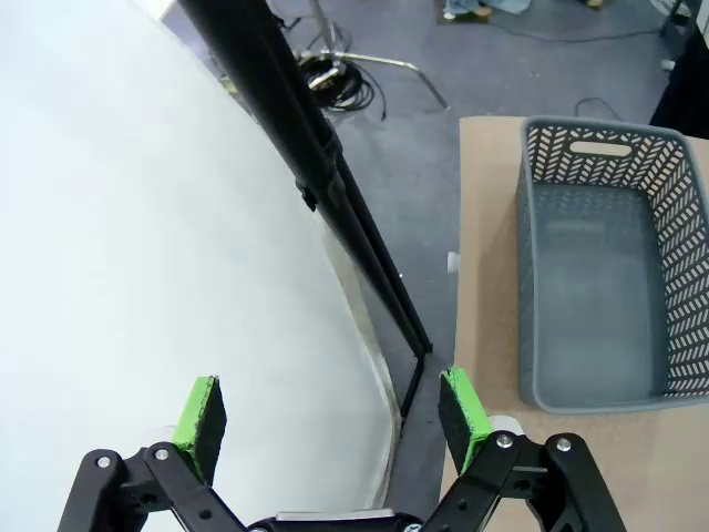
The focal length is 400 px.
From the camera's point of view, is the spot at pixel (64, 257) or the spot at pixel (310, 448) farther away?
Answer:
The spot at pixel (310, 448)
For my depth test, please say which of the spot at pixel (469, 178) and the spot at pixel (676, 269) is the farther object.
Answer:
The spot at pixel (469, 178)
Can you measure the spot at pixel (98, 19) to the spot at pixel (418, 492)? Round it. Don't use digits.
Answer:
Sixty inches
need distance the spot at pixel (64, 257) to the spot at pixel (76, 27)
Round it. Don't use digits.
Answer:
Seventeen inches
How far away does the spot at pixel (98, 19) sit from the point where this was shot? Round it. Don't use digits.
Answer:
Twenty inches
